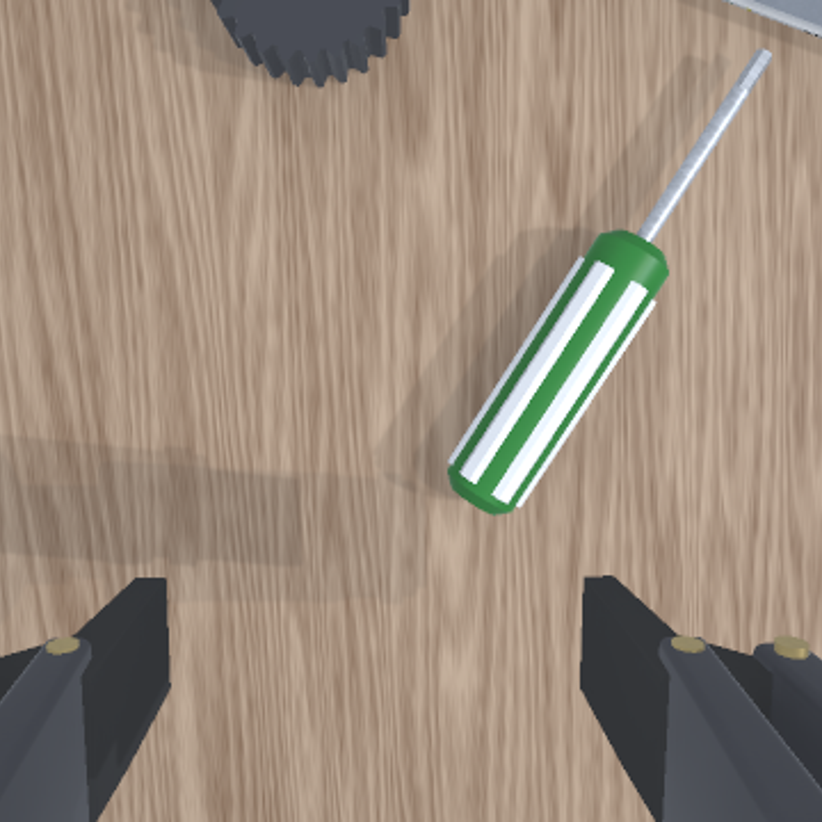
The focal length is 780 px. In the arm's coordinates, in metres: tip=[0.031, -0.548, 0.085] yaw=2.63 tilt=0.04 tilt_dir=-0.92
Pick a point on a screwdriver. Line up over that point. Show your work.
Screwdriver: pixel (576, 341)
Spot straight below the gripper: (381, 547)
Error right in the image ≈ 0.046 m
Error up in the image ≈ 0.057 m
Image right, in the arm's axes = (cos(yaw), sin(yaw)) = (cos(2.63), sin(2.63)) = (-0.872, 0.490)
Image up, in the arm's axes = (-sin(yaw), cos(yaw)) = (-0.490, -0.872)
Move = error right × image right + error up × image up = 0.046 × (-0.872, 0.490) + 0.057 × (-0.490, -0.872) = (-0.068, -0.027) m
Target = tip + move = (0.031, -0.548) + (-0.068, -0.027) = (-0.037, -0.575) m
Length of the move = √((-0.068)² + (-0.027)²) = 0.073 m
Lined up already (within 0.02 m)? 0.073 ≥ 0.02, so no
